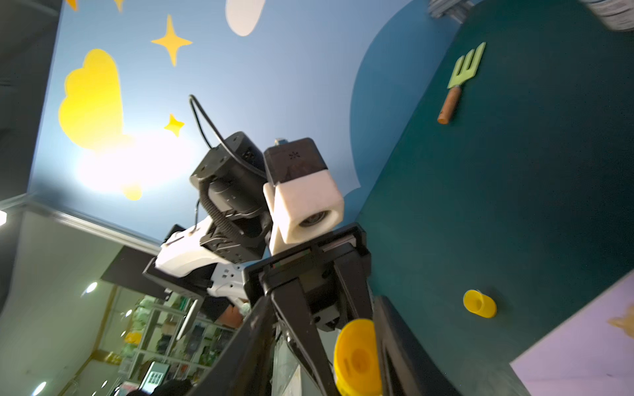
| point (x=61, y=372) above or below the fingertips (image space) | Below |
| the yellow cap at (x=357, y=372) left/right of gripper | Right |
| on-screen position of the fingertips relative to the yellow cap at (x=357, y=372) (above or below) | Above |
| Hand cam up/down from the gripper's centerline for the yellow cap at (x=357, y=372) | Down |
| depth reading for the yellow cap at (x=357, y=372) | 4 inches |
